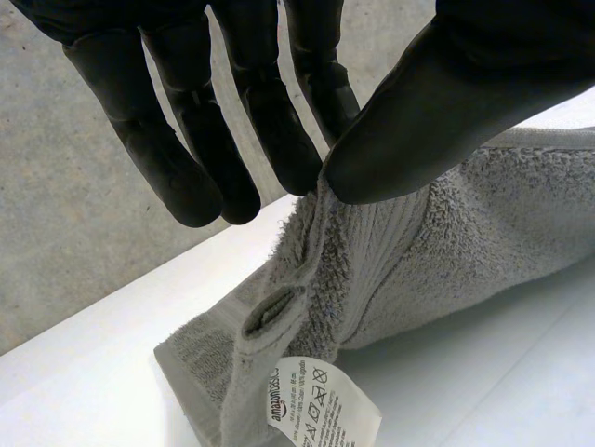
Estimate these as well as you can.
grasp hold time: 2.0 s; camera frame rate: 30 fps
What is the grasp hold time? The grasp hold time is 2.0 s.
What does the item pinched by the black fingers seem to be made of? It seems to be made of soft terry cloth, probably cotton.
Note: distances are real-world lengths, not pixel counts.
What's the length of the vector from the point at (x=457, y=350) to the point at (x=225, y=90)? 0.558 metres.
Where along the depth axis is the point at (x=160, y=347), counting from the camera? 0.395 metres.
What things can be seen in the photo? A black robotic hand, a grey towel with a white label, a white surface and a grey floor are in view.
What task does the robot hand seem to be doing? Handling or folding a towel
Which has the larger distance to the camera, the table at (x=483, y=373) or the point at (x=103, y=318)? The point at (x=103, y=318).
